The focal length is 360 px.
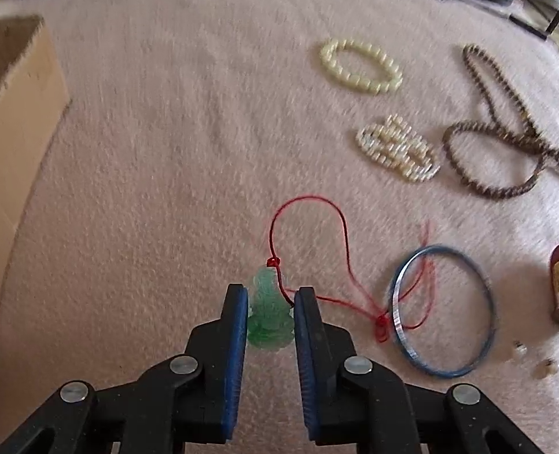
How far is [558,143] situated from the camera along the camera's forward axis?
0.248 meters

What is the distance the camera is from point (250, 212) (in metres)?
0.174

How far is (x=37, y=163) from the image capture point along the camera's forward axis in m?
0.162

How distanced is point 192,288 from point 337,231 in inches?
2.96

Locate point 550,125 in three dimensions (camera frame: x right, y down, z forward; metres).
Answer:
(0.260, -0.091, 0.258)

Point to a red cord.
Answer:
(313, 223)

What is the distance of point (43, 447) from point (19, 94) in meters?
0.151

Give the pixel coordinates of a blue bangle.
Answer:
(444,310)

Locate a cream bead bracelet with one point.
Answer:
[360,67]

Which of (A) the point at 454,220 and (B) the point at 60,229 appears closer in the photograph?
(B) the point at 60,229

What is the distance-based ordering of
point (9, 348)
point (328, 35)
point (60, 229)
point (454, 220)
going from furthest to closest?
point (328, 35)
point (454, 220)
point (60, 229)
point (9, 348)

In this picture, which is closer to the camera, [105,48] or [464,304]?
[464,304]

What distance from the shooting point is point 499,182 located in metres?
0.210

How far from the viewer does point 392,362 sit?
0.496 ft

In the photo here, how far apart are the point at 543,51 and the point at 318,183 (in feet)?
1.405

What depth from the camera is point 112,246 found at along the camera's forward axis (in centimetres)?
15.7

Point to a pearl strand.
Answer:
(397, 148)

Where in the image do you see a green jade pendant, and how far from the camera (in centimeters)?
(268, 313), 13.5 centimeters

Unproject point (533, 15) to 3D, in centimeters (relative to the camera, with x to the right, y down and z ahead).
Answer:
(132.0, -104.5, 123.3)

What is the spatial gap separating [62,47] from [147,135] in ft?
0.430

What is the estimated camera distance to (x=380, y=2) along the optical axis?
0.301 meters

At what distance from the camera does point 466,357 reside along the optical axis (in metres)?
0.156
